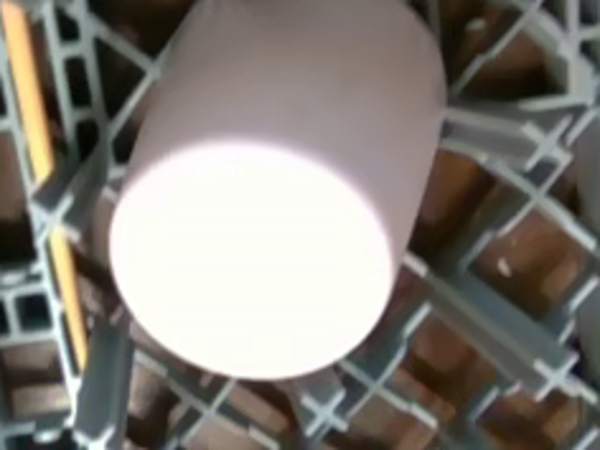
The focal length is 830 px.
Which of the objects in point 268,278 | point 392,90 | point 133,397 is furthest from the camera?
point 133,397

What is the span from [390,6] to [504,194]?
85 millimetres

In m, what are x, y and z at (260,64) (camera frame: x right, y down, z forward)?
(-0.009, -0.032, 0.171)

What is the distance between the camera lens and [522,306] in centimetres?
28.9

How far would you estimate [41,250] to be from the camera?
246 mm

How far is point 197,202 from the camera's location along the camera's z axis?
157 mm

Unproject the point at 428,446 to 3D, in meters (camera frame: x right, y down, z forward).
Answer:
(0.043, 0.076, 0.287)

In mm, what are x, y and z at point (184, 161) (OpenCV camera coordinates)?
(-22, -12, 155)

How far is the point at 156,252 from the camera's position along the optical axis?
6.39 inches

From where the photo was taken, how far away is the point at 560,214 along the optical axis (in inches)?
10.52

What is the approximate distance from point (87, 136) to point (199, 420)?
10.2cm

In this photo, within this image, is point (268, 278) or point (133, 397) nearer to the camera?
point (268, 278)

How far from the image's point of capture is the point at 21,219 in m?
0.257

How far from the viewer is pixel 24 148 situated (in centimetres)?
23.9

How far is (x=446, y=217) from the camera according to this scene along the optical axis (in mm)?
282

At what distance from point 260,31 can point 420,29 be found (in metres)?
0.052

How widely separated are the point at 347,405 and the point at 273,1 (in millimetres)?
132

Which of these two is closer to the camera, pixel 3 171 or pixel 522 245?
pixel 3 171

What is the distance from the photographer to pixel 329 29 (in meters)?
0.186

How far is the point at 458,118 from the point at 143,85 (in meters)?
0.088

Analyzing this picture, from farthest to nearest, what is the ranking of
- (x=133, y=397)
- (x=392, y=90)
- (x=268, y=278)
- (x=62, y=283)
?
(x=133, y=397) > (x=62, y=283) > (x=392, y=90) > (x=268, y=278)

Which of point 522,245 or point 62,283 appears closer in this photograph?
point 62,283

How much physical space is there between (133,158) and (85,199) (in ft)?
0.229
